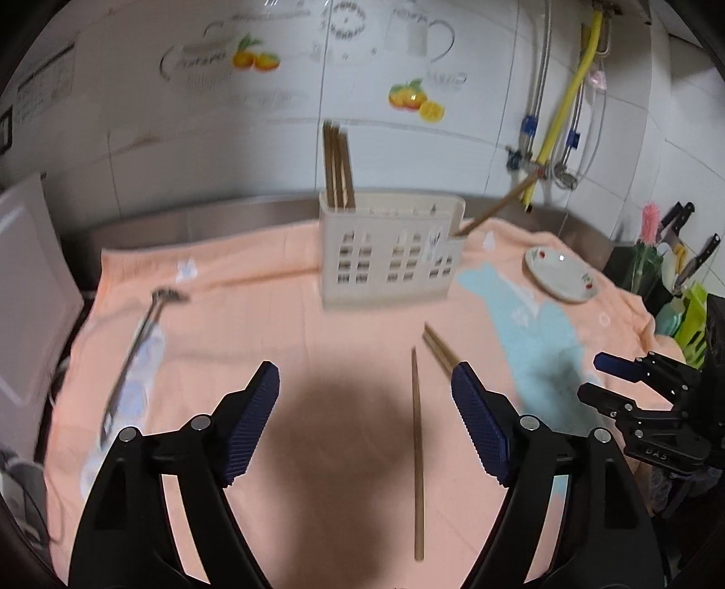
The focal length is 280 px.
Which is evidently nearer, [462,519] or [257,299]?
[462,519]

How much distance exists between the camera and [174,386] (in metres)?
0.233

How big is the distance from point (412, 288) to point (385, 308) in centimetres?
4.6

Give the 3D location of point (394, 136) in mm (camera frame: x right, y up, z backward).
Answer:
(46, 242, -384)

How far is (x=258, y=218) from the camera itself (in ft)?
1.236

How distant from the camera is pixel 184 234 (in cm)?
34.8

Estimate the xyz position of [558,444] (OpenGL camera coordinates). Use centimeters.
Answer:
(5.7, -4.5, -5.8)

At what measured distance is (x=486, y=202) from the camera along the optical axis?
49.3 cm

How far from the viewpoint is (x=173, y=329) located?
0.961ft

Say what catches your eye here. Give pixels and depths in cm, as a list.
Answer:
- small white plate (562, 274): 50.8 cm
- single chopstick (418, 453): 22.7 cm
- peach towel (272, 326): 33.1 cm
- metal spoon (136, 345): 25.1 cm
- cream utensil holder (392, 252): 32.5 cm

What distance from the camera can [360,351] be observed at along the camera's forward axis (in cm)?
32.0

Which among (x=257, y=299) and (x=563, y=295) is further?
(x=563, y=295)

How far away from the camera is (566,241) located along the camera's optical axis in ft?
1.976

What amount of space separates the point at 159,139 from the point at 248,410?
406 mm

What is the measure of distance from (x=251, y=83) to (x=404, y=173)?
0.281 meters

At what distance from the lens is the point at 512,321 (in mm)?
393

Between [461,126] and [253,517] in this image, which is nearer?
[253,517]

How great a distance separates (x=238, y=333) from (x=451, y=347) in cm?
26.7
